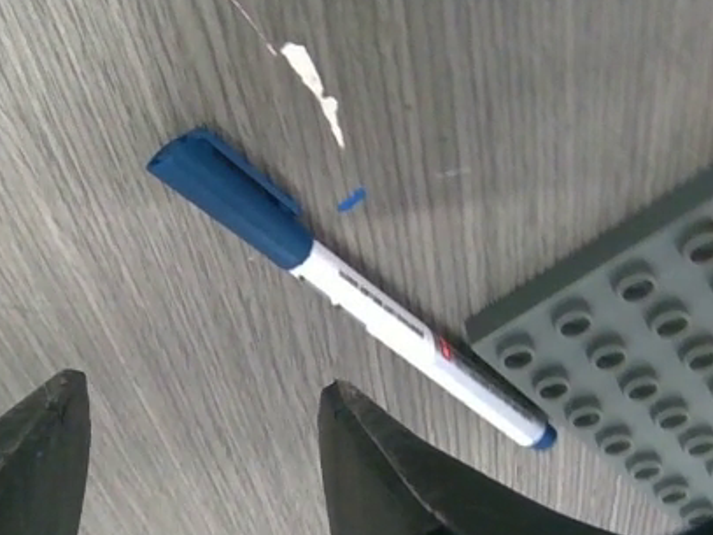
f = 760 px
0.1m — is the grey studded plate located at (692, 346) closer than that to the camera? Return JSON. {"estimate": false}
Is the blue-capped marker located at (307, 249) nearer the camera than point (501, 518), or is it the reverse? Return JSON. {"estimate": "point (501, 518)"}
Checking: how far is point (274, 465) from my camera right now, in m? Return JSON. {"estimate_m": 0.243}
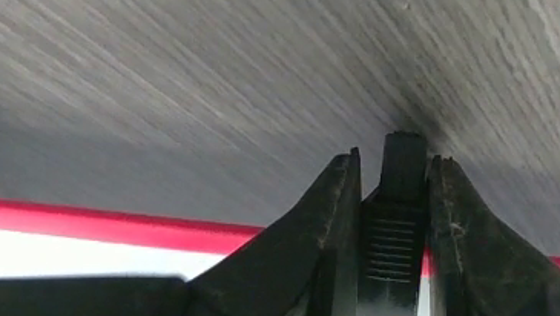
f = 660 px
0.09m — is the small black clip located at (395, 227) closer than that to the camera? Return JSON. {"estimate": false}
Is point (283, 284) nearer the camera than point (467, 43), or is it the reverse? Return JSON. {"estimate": "point (283, 284)"}
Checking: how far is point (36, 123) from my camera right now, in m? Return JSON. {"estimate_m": 0.192}
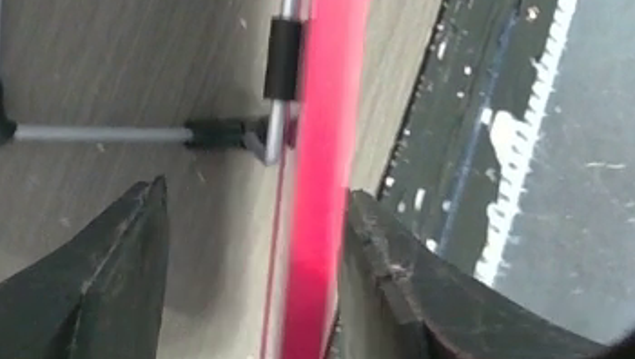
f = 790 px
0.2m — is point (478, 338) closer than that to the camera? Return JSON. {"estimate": true}
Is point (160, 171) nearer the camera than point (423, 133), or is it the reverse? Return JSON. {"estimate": "point (160, 171)"}
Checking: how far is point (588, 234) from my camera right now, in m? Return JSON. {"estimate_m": 0.620}
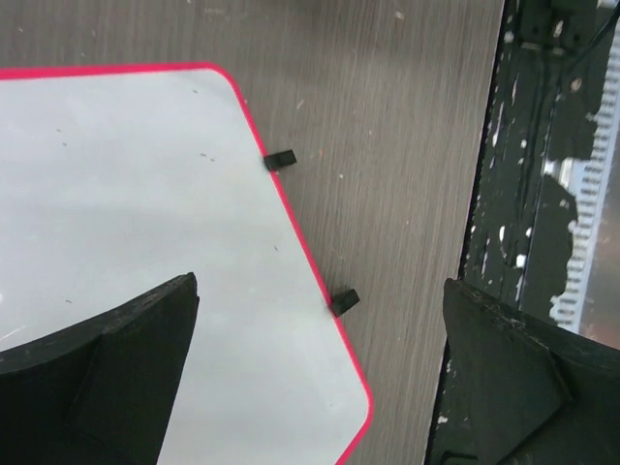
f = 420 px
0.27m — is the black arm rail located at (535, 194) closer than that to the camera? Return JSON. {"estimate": false}
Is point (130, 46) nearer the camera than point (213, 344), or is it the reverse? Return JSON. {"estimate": "point (213, 344)"}
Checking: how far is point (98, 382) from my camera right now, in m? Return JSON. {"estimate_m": 0.085}
